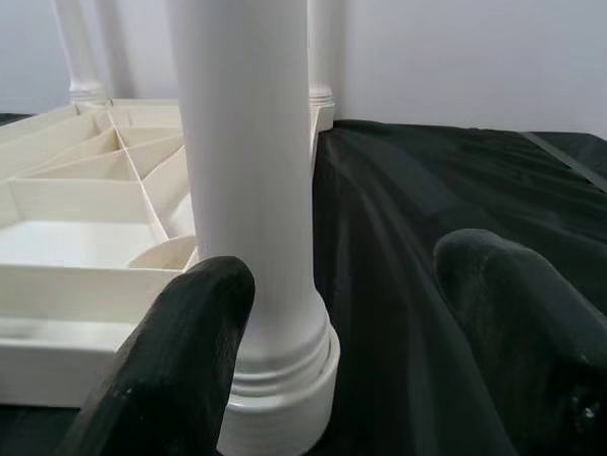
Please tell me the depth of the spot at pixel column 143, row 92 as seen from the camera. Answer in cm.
64.1 centimeters, roughly.
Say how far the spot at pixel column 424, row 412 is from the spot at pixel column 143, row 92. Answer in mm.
Approximately 629 millimeters.
